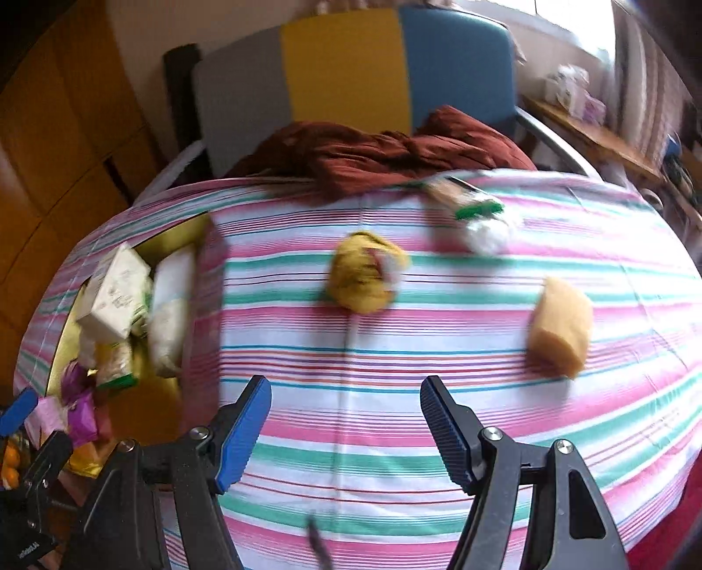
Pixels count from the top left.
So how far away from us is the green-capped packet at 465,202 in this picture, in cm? approx. 23.7 centimeters
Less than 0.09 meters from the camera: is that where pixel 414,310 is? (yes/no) no
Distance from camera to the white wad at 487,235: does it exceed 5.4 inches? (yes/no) yes
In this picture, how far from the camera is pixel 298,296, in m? approx. 0.241 meters
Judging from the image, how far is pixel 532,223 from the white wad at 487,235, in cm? approx. 11.9 centimeters
